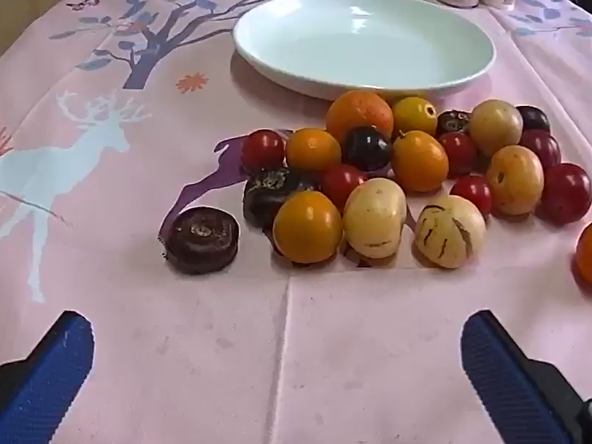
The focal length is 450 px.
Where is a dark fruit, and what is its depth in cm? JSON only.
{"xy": [203, 235], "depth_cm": 24.3}
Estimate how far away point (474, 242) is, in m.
0.222
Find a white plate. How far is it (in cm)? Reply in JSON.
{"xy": [320, 44], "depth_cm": 44.4}
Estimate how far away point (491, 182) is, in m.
0.261
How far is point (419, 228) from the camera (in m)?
0.236
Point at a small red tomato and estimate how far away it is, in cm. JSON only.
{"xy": [471, 186], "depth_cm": 25.2}
